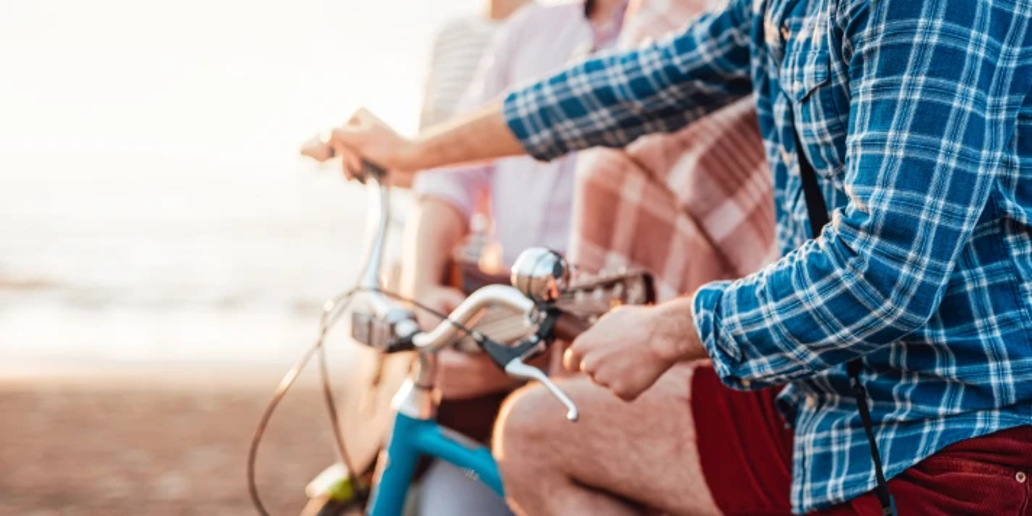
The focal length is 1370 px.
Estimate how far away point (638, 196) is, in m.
1.814
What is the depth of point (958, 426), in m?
1.172
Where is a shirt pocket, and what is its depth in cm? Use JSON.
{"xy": [815, 109], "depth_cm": 121.9}
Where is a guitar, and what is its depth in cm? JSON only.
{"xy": [516, 328], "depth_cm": 170.7}
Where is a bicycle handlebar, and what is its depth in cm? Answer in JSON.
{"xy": [521, 300], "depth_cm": 133.4}
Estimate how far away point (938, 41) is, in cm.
110.0
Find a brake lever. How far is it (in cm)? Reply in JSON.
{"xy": [531, 350], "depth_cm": 135.1}
